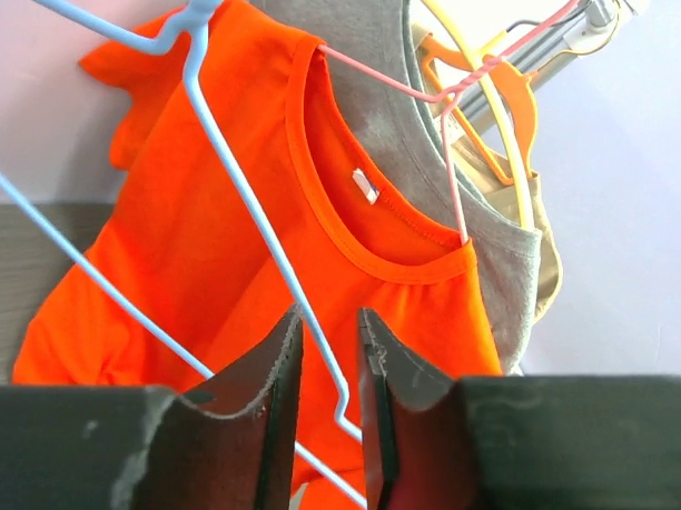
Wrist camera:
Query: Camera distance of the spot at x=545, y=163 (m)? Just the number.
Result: 0.773
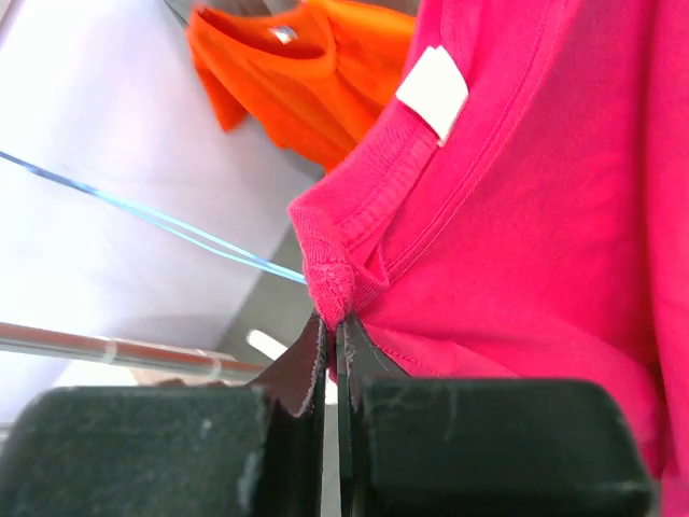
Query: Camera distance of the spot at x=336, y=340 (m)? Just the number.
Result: 0.114
